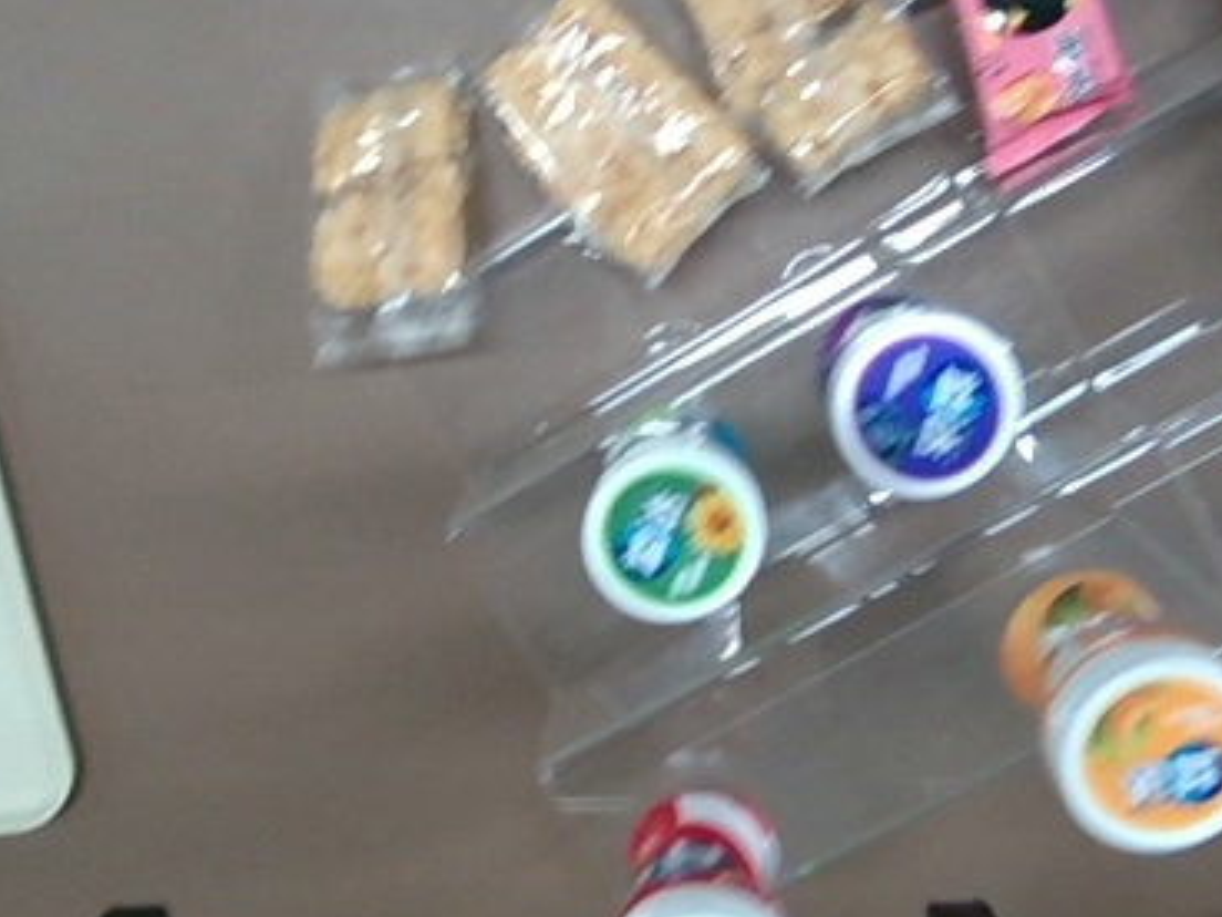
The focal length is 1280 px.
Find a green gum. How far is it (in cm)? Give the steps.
Position in the image: (675, 526)
Edge pixels: (604, 598), (742, 459)
Apparent span = √((742 − 604)² + (598 − 459)²) = 196 px
Physical span ≈ 6.1 cm
Depth = focal length × physical span ÷ apparent span = 1280 × 6.1 ÷ 196 = 39.8 cm
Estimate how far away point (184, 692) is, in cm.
59.6
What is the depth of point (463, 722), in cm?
59.2
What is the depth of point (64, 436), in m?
0.573
